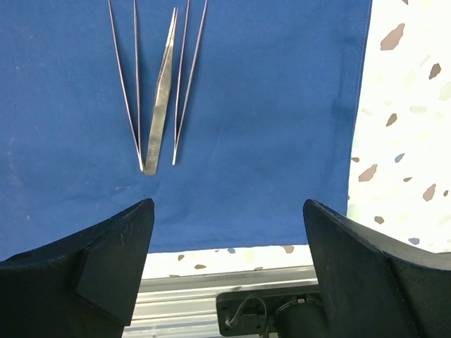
How close are the fingertips to the thin silver instrument at (201, 27), distance-wise (mm)?
131
I'm aiming for the cloth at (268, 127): left or right from here?
right
How much more must the gripper move forward for its fingers to be level with the cloth (mm)?
95
